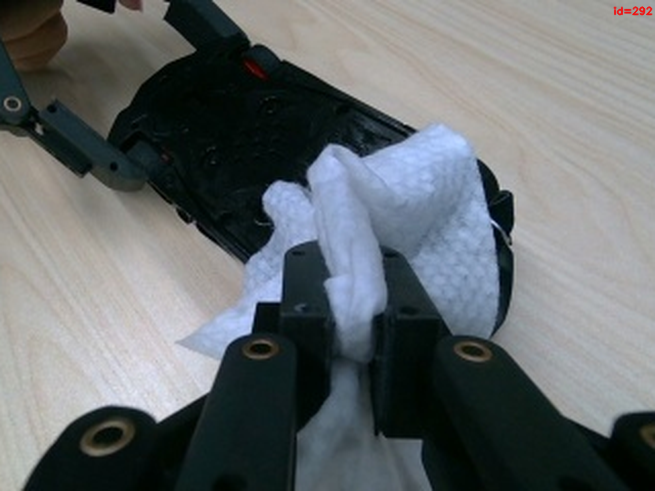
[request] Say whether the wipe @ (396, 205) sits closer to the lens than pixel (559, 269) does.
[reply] Yes.
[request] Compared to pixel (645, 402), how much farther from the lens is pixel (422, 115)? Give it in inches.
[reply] Around 2.5 in, I think.
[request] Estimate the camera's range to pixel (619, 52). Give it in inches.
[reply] 7.8 in, roughly.
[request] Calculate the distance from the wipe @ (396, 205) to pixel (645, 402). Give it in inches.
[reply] About 3.7 in, straight-line.
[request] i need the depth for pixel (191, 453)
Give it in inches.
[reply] Its depth is about 1.9 in.
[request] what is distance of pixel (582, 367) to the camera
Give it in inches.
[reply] About 5.2 in from the camera.
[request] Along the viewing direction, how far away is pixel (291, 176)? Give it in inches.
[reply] Pixel (291, 176) sits about 5.5 in away.
